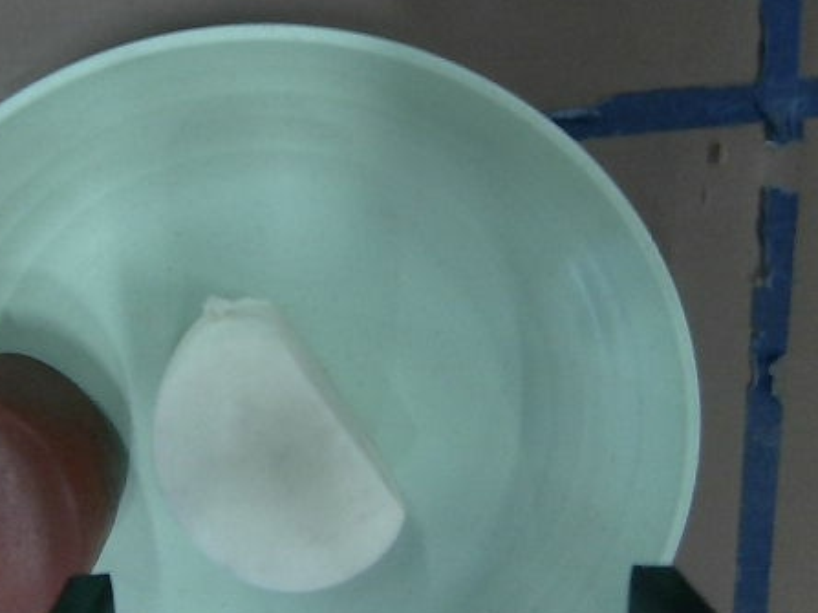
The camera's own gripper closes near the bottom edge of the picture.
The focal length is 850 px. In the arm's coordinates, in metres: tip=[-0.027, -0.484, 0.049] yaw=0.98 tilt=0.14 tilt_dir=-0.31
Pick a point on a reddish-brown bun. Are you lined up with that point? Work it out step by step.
Reddish-brown bun: at (2, 518)
Going straight down, the gripper lands at: (352, 524)
Error right in the image ≈ -0.074 m
Error up in the image ≈ 0.006 m
Image right, in the arm's axes = (cos(yaw), sin(yaw)) = (cos(0.98), sin(0.98)) = (0.557, 0.830)
Image up, in the arm's axes = (-sin(yaw), cos(yaw)) = (-0.830, 0.557)
Move = error right * image right + error up * image up = -0.074 * (0.557, 0.830) + 0.006 * (-0.830, 0.557) = (-0.046, -0.058) m
New position = tip + move = (-0.027, -0.484) + (-0.046, -0.058) = (-0.073, -0.542) m
Distance to move = sqrt((-0.046)^2 + (-0.058)^2) = 0.074 m
Lined up (within 0.02 m)? 0.074 >= 0.02, so no
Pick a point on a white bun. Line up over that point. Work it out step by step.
White bun: at (275, 469)
Going straight down, the gripper lands at: (352, 524)
Error right in the image ≈ -0.016 m
Error up in the image ≈ 0.012 m
Image right, in the arm's axes = (cos(yaw), sin(yaw)) = (cos(0.98), sin(0.98)) = (0.557, 0.830)
Image up, in the arm's axes = (-sin(yaw), cos(yaw)) = (-0.830, 0.557)
Move = error right * image right + error up * image up = -0.016 * (0.557, 0.830) + 0.012 * (-0.830, 0.557) = (-0.019, -0.007) m
New position = tip + move = (-0.027, -0.484) + (-0.019, -0.007) = (-0.046, -0.491) m
Distance to move = sqrt((-0.019)^2 + (-0.007)^2) = 0.02025 m
Already lined up (within 0.02 m)? 0.02025 >= 0.02, so no
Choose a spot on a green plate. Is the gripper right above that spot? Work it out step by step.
Green plate: at (516, 251)
Going straight down, the gripper lands at: (352, 524)
Error right in the image ≈ 0.042 m
Error up in the image ≈ 0.054 m
Image right, in the arm's axes = (cos(yaw), sin(yaw)) = (cos(0.98), sin(0.98)) = (0.557, 0.830)
Image up, in the arm's axes = (-sin(yaw), cos(yaw)) = (-0.830, 0.557)
Move = error right * image right + error up * image up = 0.042 * (0.557, 0.830) + 0.054 * (-0.830, 0.557) = (-0.021, 0.065) m
New position = tip + move = (-0.027, -0.484) + (-0.021, 0.065) = (-0.048, -0.419) m
Distance to move = sqrt((-0.021)^2 + 0.065^2) = 0.068 m
Lined up (within 0.02 m)? 0.068 >= 0.02, so no
